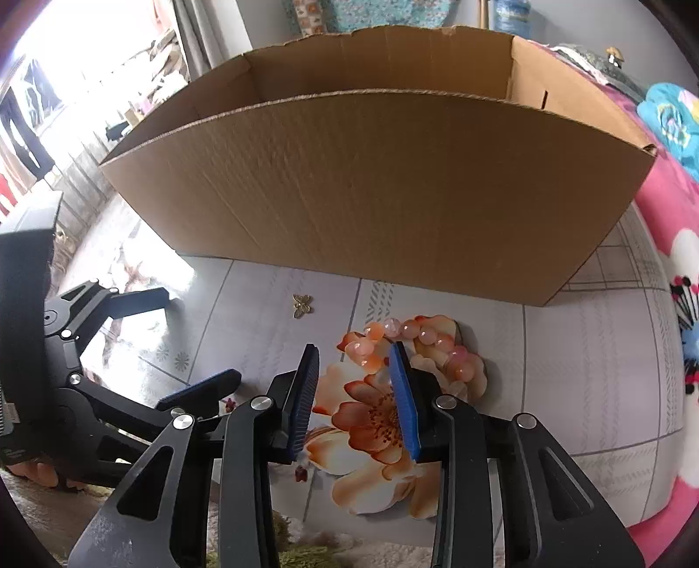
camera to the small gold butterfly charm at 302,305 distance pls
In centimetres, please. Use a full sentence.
The small gold butterfly charm at 302,305 sits 15.9 cm from the camera.
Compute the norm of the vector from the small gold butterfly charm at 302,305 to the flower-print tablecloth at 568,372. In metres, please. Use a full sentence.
Between the small gold butterfly charm at 302,305 and the flower-print tablecloth at 568,372, the distance is 0.163 m.
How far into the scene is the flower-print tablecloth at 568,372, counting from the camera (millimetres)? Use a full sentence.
Along the camera's viewing axis, the flower-print tablecloth at 568,372 is 109 mm out.
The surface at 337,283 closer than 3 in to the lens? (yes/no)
No
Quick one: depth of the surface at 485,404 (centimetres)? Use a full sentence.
The distance from the camera to the surface at 485,404 is 11.5 cm.
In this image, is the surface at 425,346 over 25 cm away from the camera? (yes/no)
No
